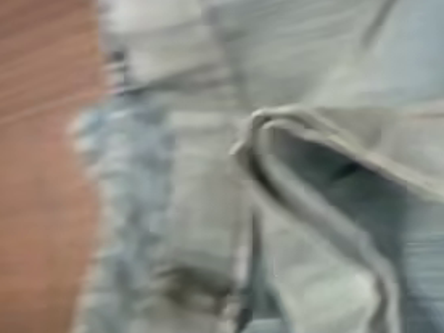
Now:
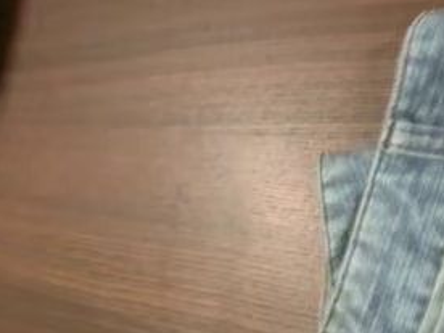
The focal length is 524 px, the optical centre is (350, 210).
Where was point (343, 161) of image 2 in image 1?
[87, 112]
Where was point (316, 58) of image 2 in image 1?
[72, 33]
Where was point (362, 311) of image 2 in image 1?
[123, 228]
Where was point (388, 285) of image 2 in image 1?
[139, 200]
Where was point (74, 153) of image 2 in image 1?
out of view
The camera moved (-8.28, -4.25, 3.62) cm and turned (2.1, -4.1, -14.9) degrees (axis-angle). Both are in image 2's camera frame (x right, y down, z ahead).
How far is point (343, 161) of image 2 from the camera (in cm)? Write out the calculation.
In image 1: (87, 112)
Lens distortion: small
With the camera's turn undone = (87, 112) rotated by (-2.1, 4.1, 14.9) degrees = (164, 77)
Disparity in x = 164 - 343 = -179 px
Pixels from centre = 164 - 350 = -186 px
Depth = (focal length * move right - pixels from centre * move ahead) / disparity = (524 * (-8.28) - (-186) * 3.62) / (-179) = (-4338.72 - (-673.32)) / (-179) = -3665.4 / (-179) = 20.5 cm
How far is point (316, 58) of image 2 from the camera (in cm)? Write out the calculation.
In image 1: (72, 33)
Lens distortion: small
With the camera's turn undone = (72, 33) rotated by (-2.1, 4.1, 14.9) degrees = (171, 1)
Disparity in x = 171 - 316 = -145 px
Pixels from centre = 171 - 350 = -179 px
Depth = (focal length * move right - pixels from centre * move ahead) / disparity = (524 * (-8.28) - (-179) * 3.62) / (-145) = (-4338.72 - (-647.98)) / (-145) = -3690.74 / (-145) = 25.5 cm
